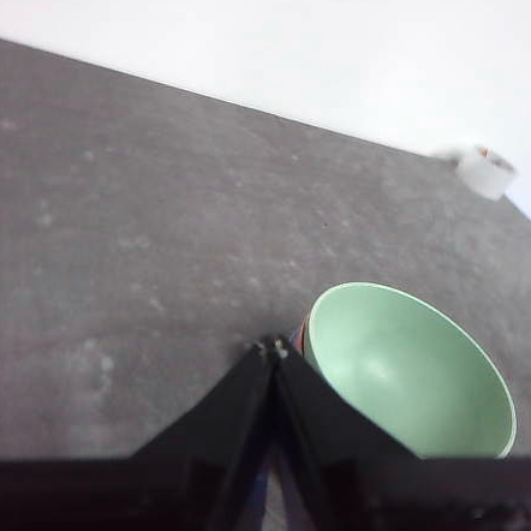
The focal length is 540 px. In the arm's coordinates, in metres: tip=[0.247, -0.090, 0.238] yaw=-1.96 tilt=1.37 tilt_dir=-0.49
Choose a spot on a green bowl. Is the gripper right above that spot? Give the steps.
Green bowl: at (392, 356)
Spot straight below the gripper: below the image
Error right in the image ≈ 0.182 m
Error up in the image ≈ 0.223 m
Image right, in the arm's axes = (cos(yaw), sin(yaw)) = (cos(-1.96), sin(-1.96)) = (-0.379, -0.925)
Image up, in the arm's axes = (-sin(yaw), cos(yaw)) = (0.925, -0.379)
Move = error right × image right + error up × image up = 0.182 × (-0.379, -0.925) + 0.223 × (0.925, -0.379) = (0.137, -0.253) m
Goal = tip + move = (0.247, -0.090) + (0.137, -0.253) = (0.384, -0.343) m
Distance to move = √(0.137² + (-0.253)²) = 0.288 m
Lined up (within 0.02 m)? 0.288 ≥ 0.02, so no
